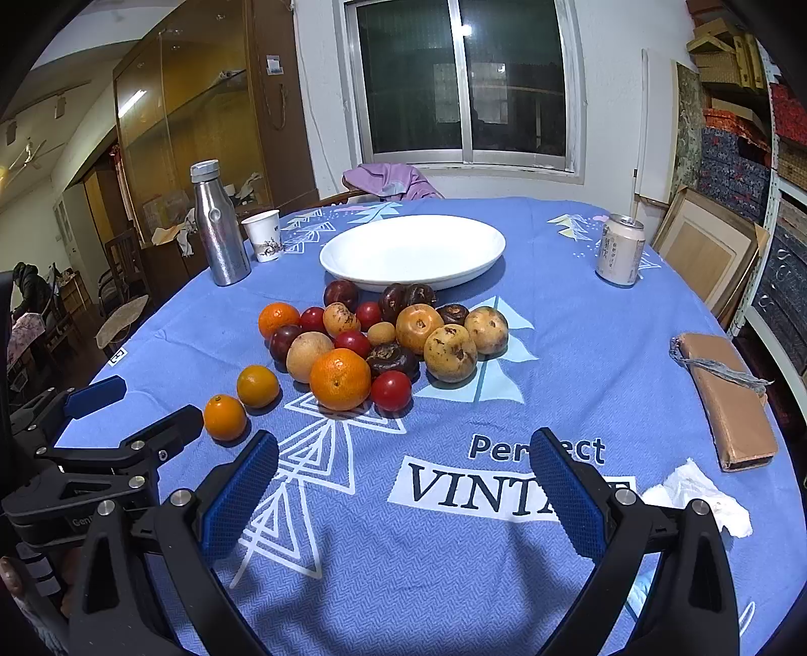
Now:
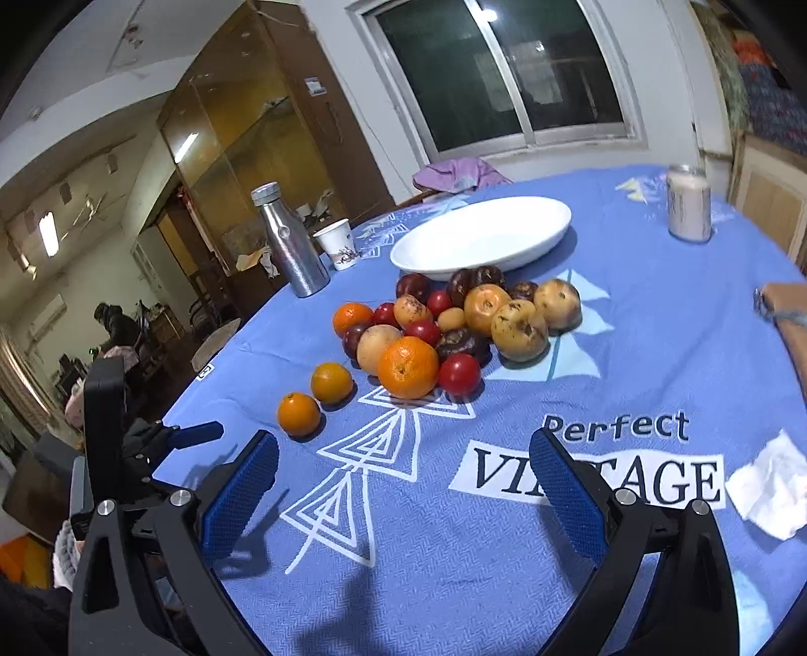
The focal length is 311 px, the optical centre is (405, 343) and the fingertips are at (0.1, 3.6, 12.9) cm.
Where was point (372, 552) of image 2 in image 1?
[317, 564]
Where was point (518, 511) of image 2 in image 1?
[456, 523]
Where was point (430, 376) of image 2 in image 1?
[363, 389]
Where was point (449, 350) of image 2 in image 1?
[380, 365]
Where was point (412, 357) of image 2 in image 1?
[347, 370]
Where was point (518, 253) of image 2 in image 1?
[451, 275]
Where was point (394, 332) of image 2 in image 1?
[326, 341]
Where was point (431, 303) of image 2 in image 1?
[360, 313]
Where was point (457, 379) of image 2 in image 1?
[390, 395]
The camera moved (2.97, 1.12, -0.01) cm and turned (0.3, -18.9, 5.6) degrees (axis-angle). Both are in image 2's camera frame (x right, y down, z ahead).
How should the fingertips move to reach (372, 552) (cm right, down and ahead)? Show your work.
Same point in image 1: (317, 564)
Lens distortion: too large to triangulate
Depth by eye ≈ 15.0 cm
Right of the camera ≈ -1.9 cm
Down from the camera ≈ 12.1 cm
Offset = (right, down, depth) - fingertips = (-1.9, 12.1, 15.0) - (0.1, 3.6, 12.9) = (-2.0, 8.5, 2.1) cm
Between the fingers? no
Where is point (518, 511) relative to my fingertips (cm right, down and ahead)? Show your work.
Same point in image 1: (456, 523)
Lens distortion: too large to triangulate
Depth by eye ≈ 13.8 cm
Right of the camera ≈ 5.9 cm
Down from the camera ≈ 8.8 cm
Offset = (right, down, depth) - fingertips = (5.9, 8.8, 13.8) - (0.1, 3.6, 12.9) = (5.8, 5.2, 0.9) cm
Between the fingers? no
